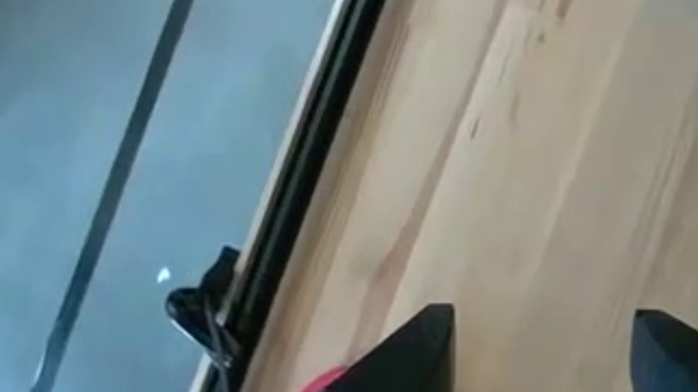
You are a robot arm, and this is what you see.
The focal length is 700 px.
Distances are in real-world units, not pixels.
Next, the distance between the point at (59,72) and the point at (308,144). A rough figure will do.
199 centimetres
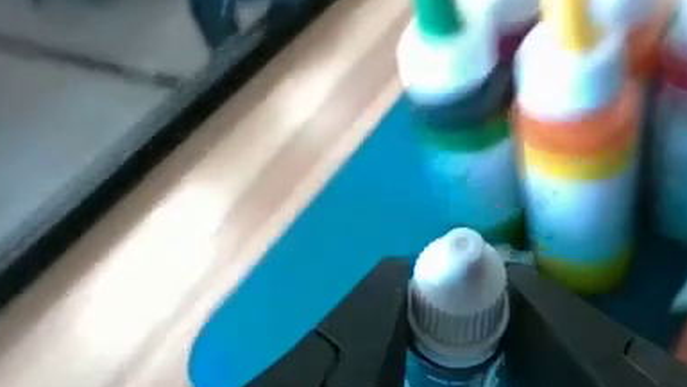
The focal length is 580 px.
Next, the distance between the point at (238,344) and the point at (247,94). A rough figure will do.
23 centimetres
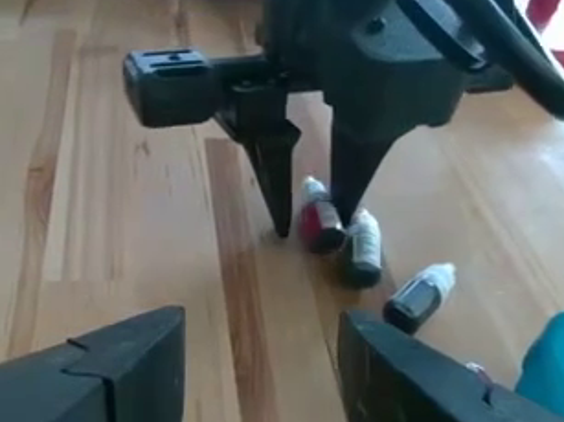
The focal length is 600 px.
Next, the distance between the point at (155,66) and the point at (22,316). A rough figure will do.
13 centimetres
